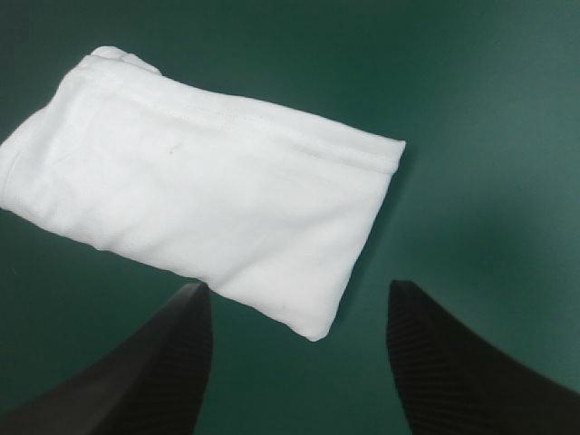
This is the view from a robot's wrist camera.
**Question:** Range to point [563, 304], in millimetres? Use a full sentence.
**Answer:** From where the picture was taken, point [563, 304] is about 225 millimetres away.

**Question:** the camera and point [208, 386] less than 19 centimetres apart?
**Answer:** no

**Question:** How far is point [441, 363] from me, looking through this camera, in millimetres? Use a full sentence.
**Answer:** Relative to the camera, point [441, 363] sits at a depth of 83 millimetres.

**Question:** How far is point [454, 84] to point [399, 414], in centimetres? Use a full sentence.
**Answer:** Between point [454, 84] and point [399, 414], the distance is 19 centimetres.

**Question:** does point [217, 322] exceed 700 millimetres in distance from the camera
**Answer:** no

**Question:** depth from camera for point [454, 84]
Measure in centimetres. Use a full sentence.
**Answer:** From where the picture was taken, point [454, 84] is about 25 centimetres away.

